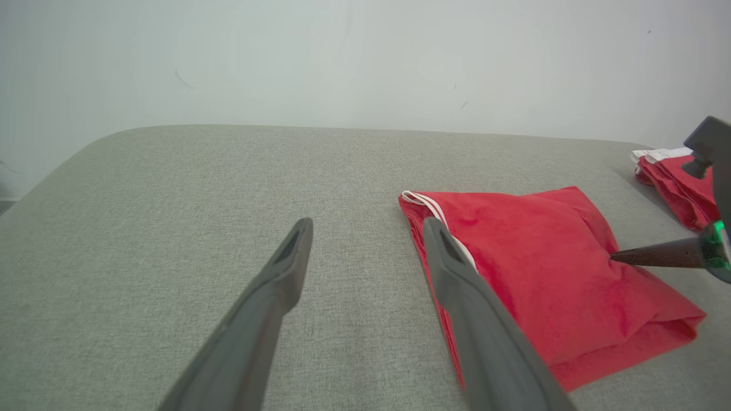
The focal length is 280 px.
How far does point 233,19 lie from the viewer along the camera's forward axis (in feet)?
1.536

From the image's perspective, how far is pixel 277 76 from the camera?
21.00 inches

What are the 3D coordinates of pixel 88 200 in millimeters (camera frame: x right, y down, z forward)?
(-272, 3, 263)

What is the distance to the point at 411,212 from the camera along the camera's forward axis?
0.259 metres

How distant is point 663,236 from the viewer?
0.290m

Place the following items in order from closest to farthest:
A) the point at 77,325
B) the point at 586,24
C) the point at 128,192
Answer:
the point at 77,325, the point at 128,192, the point at 586,24

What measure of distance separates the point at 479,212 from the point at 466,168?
0.120 m

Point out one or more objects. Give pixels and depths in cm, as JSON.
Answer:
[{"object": "garment", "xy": [531, 268], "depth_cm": 20.7}]

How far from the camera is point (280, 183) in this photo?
0.294m

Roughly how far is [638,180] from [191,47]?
751 millimetres

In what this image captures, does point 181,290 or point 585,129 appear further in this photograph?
point 585,129

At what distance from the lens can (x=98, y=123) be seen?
1.768 ft

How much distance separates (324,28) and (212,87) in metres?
0.241

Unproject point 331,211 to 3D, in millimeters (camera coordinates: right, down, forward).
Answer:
(-31, 13, 266)

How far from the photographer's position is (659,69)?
2.033ft

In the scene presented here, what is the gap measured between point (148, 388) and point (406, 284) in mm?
174

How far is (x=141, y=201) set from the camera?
26.2 cm
